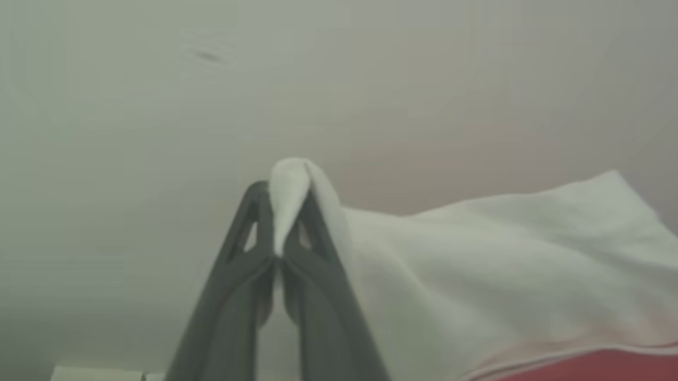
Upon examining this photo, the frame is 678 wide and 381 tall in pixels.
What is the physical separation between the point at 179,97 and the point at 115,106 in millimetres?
44

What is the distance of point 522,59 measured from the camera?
0.273m

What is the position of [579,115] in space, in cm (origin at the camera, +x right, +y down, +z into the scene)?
(16.1, -5.1, 30.6)

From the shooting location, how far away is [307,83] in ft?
0.870

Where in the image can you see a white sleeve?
(525, 274)

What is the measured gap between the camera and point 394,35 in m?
0.255

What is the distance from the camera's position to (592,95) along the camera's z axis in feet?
0.988

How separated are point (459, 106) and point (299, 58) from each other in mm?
105

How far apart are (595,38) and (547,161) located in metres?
0.081

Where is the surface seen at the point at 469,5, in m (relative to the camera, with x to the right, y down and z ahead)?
(0.075, -0.107, 0.254)

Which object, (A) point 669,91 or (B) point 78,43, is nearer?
(B) point 78,43

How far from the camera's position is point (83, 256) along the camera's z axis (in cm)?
34.1

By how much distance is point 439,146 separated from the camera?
0.294 meters

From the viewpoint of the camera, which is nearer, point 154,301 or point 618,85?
point 618,85

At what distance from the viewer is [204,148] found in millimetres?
288

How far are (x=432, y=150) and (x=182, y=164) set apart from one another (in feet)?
0.556

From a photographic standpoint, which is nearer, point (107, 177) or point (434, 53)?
point (434, 53)

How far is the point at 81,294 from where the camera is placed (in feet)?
1.194
